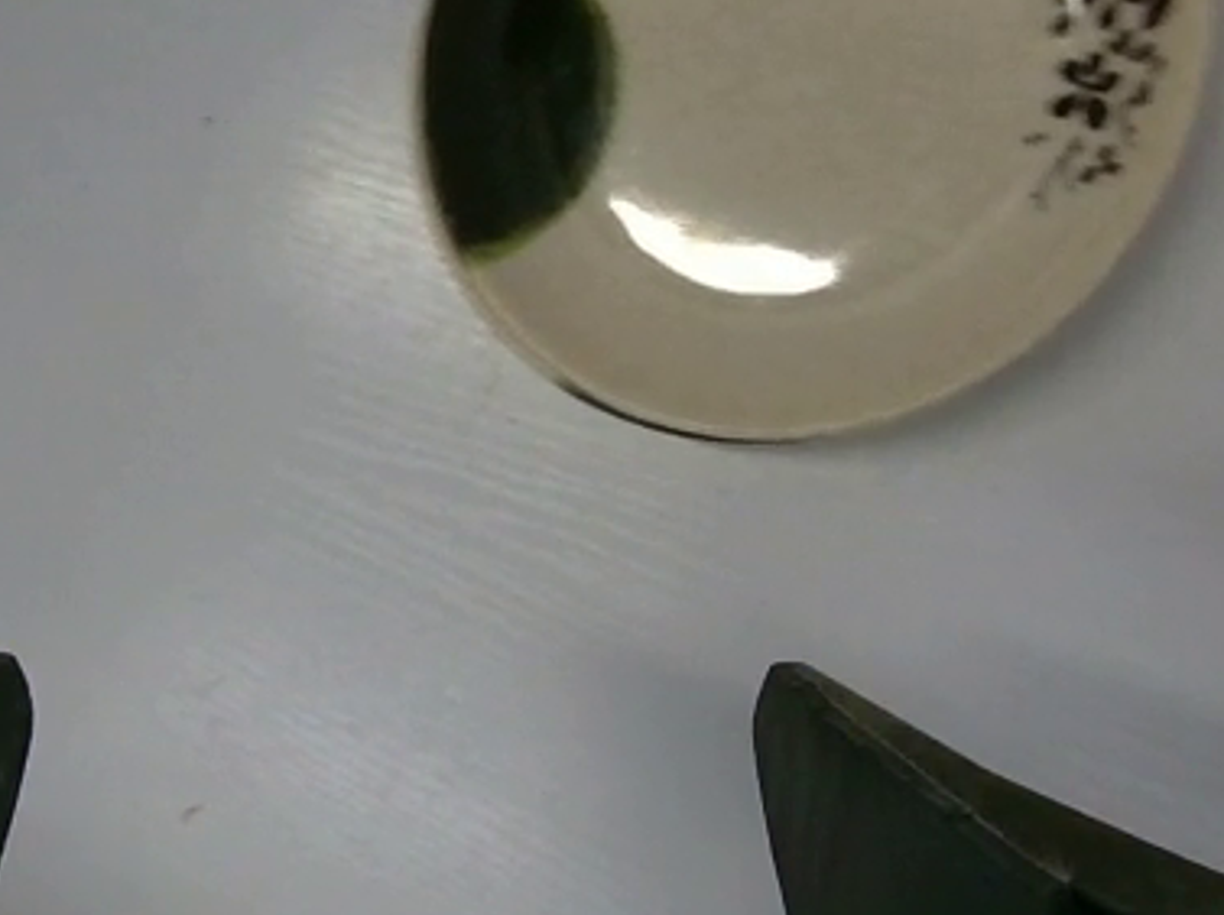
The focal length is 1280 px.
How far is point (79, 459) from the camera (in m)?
0.344
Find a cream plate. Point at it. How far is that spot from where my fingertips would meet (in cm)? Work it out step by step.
Where the fingertips would meet: at (384, 690), depth ~ 14.9 cm
Cream plate: at (813, 73), depth ~ 26.8 cm
Forward = object depth - fingertip depth = 26.8 - 14.9 = 11.9 cm
Right of the fingertips ~ 8.6 cm
Down from the fingertips ~ -11.5 cm
Total distance = sqrt(forward**2 + right**2 + down**2) = sqrt(11.9**2 + 8.6**2 + (-11.5)**2) = 18.6 cm
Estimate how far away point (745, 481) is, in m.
0.282
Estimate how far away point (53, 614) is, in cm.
35.0
